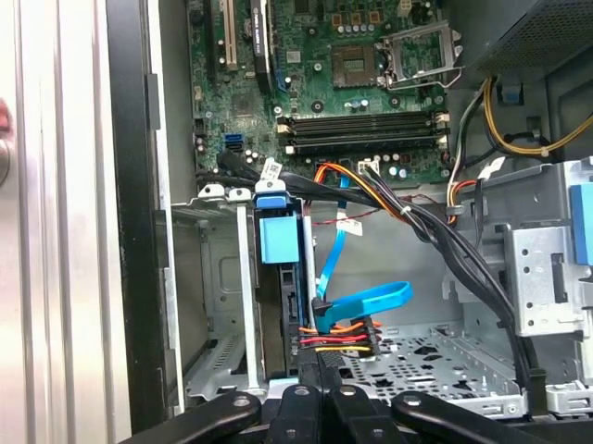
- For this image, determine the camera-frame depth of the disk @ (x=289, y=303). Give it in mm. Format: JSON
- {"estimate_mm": 219}
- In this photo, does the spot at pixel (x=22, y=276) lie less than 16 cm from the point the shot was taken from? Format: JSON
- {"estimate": false}
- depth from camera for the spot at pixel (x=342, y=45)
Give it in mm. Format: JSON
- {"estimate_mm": 359}
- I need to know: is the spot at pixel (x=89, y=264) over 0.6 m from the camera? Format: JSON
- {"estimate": false}
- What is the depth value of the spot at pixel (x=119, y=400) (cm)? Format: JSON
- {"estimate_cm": 37.3}
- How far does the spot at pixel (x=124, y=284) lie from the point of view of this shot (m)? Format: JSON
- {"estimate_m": 0.197}
